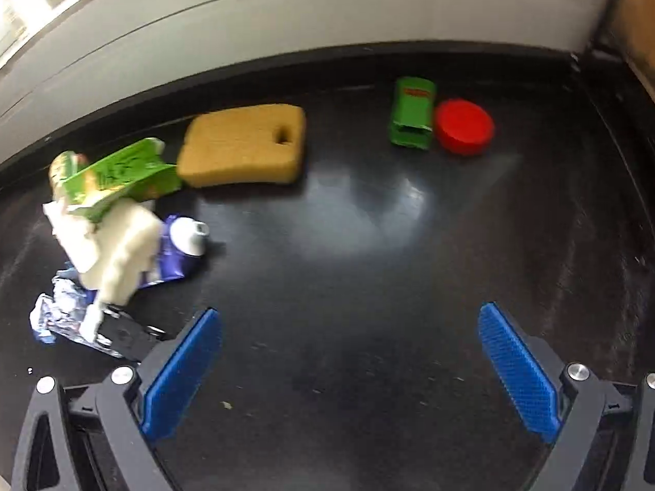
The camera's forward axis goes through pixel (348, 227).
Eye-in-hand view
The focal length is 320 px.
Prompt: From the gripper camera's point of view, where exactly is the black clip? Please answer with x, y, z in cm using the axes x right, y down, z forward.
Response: (-18.4, 9.4, 19.9)

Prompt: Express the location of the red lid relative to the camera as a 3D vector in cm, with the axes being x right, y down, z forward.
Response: (9.4, -7.9, 24.8)

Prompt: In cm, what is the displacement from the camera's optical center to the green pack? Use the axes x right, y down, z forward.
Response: (-18.6, -3.3, 20.0)

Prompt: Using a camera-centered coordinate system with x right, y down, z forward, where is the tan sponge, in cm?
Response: (-8.4, -5.8, 23.2)

